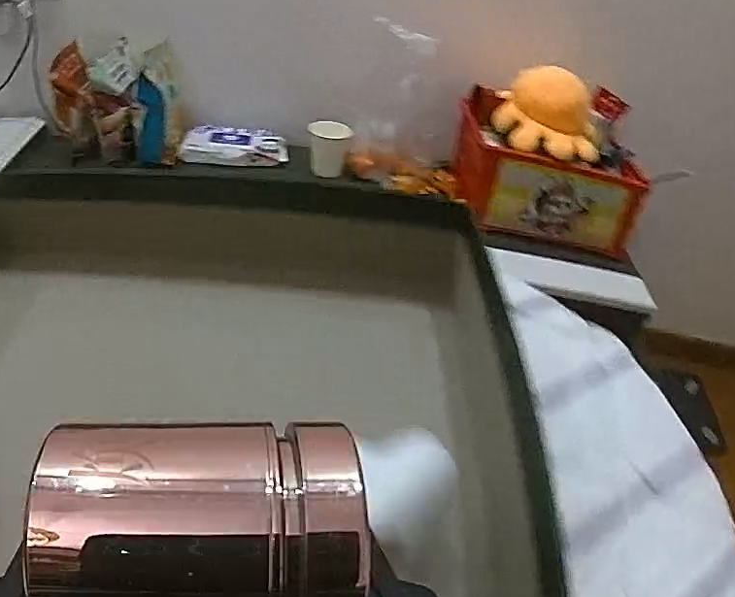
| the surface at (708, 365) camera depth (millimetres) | 1545 |
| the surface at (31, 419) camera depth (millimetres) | 228 |
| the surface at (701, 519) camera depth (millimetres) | 257 |
